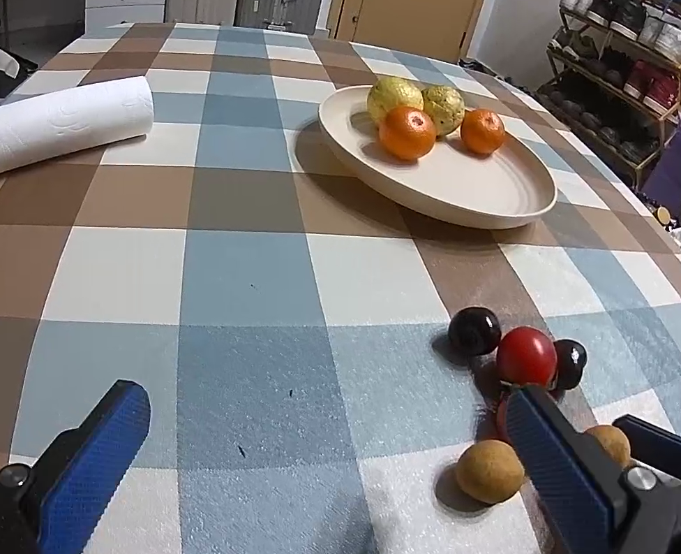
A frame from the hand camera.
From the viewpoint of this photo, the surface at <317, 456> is 167 millimetres away.
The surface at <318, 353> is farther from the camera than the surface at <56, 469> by 140 millimetres.
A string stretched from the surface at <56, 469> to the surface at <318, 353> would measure 147 millimetres.
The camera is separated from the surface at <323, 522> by 147 millimetres.
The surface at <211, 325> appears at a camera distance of 201 millimetres.
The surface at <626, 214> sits 428 millimetres from the camera.
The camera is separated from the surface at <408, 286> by 254 millimetres.
